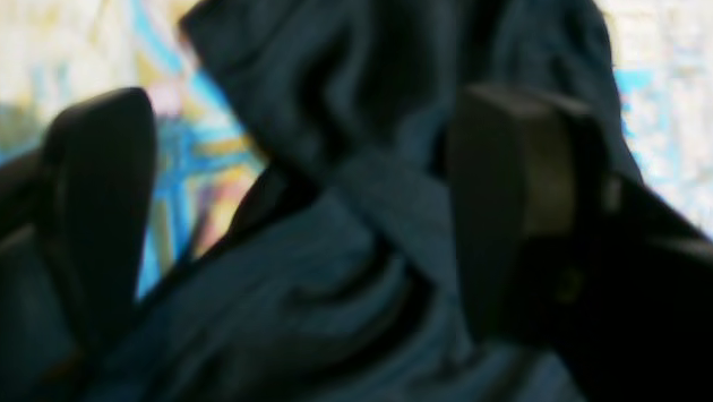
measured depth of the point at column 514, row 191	8.4 cm
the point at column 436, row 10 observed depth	23.2 cm
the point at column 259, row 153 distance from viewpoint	17.6 cm
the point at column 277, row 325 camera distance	17.3 cm
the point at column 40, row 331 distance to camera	7.8 cm
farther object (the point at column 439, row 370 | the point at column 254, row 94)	the point at column 439, row 370
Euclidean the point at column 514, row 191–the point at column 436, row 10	16.4 cm
